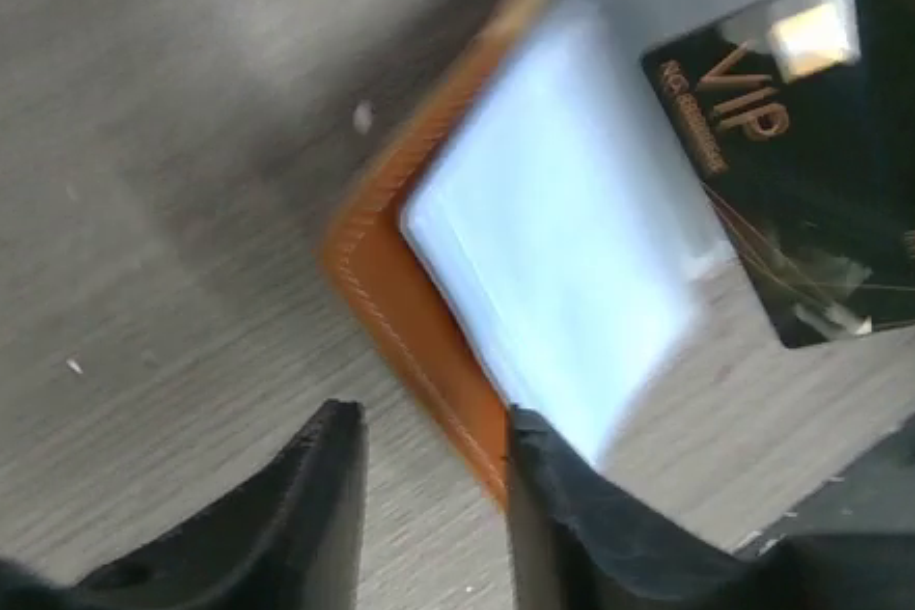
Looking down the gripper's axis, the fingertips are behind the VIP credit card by 0.041 meters.
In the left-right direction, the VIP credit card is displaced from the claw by 0.072 meters right.
